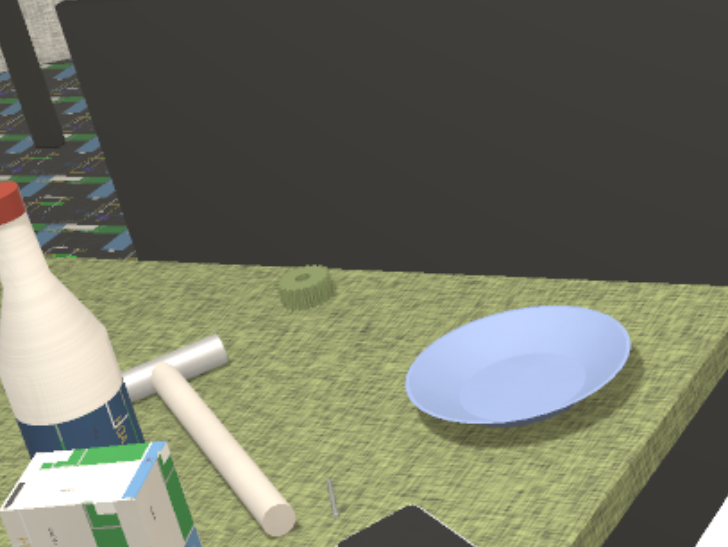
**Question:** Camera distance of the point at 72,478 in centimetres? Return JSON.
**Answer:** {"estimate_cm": 108}

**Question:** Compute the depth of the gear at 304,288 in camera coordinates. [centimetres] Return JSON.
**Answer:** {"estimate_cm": 159}

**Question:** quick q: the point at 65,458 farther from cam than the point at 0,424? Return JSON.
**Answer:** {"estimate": false}

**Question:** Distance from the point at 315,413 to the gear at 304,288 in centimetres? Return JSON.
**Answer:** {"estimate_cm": 19}

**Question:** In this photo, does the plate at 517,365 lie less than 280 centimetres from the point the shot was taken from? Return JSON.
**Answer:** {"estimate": true}

